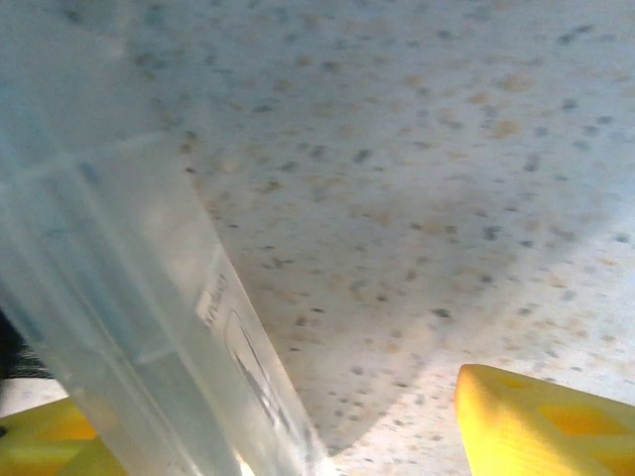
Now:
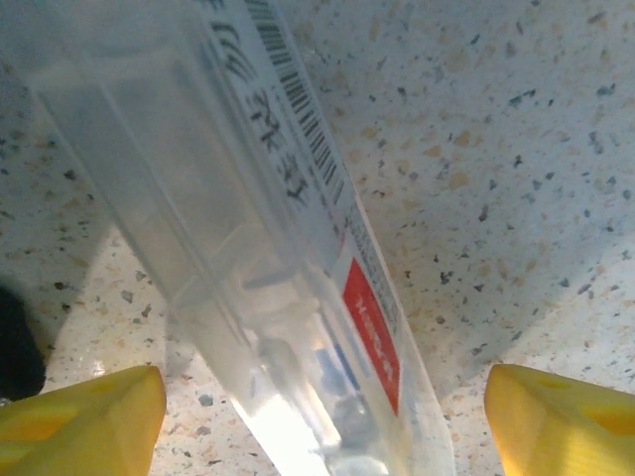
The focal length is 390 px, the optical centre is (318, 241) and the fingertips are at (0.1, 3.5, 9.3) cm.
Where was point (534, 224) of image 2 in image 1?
[588, 175]
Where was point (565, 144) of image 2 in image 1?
[623, 83]
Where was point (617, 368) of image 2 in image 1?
out of view
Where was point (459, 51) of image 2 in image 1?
out of view
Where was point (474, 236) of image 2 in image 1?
[523, 188]
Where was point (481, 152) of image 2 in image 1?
[530, 97]
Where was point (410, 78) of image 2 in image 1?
[449, 23]
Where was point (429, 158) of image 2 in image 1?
[474, 105]
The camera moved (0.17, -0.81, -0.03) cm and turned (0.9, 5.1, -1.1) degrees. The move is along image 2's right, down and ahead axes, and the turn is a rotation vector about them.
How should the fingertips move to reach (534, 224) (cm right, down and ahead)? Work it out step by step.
Match in image 1: (588, 175)
Lens distortion: small
With the camera's turn undone = (588, 175) rotated by (-0.9, -5.1, 1.1) degrees = (540, 189)
Parallax in y = 189 - 224 = -35 px
Pixels from centre = 189 - 241 = -52 px
Depth = (focal length * move down - pixels from centre * move ahead) / parallax = (390 * (-0.81) - (-52) * (-0.03)) / (-35) = (-315.9 - 1.56) / (-35) = -317.46 / (-35) = 9.1 cm
Right of the camera = (x - centre x) * depth / focal length = (534 - 318) * 9.1 / 390 = 5.0 cm
Down from the camera = (y - centre y) * depth / focal length = (224 - 241) * 9.1 / 390 = -0.4 cm
From the fingertips = (right, down, depth) - fingertips = (5.0, -0.4, 9.1) - (0.1, 3.5, 9.3) = (4.9, -3.9, -0.2) cm
Would the fingertips close on that exact spot? no
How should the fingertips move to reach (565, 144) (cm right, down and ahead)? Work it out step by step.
Match in image 1: (623, 83)
Lens distortion: small
With the camera's turn undone = (623, 83) rotated by (-0.9, -5.1, 1.1) degrees = (572, 105)
Parallax in y = 105 - 144 = -39 px
Pixels from centre = 105 - 241 = -136 px
Depth = (focal length * move down - pixels from centre * move ahead) / parallax = (390 * (-0.81) - (-136) * (-0.03)) / (-39) = (-315.9 - 4.08) / (-39) = -319.98 / (-39) = 8.2 cm
Right of the camera = (x - centre x) * depth / focal length = (565 - 318) * 8.2 / 390 = 5.2 cm
Down from the camera = (y - centre y) * depth / focal length = (144 - 241) * 8.2 / 390 = -2.0 cm
From the fingertips = (right, down, depth) - fingertips = (5.2, -2.0, 8.2) - (0.1, 3.5, 9.3) = (5.1, -5.5, -1.1) cm
Would the fingertips close on that exact spot? no
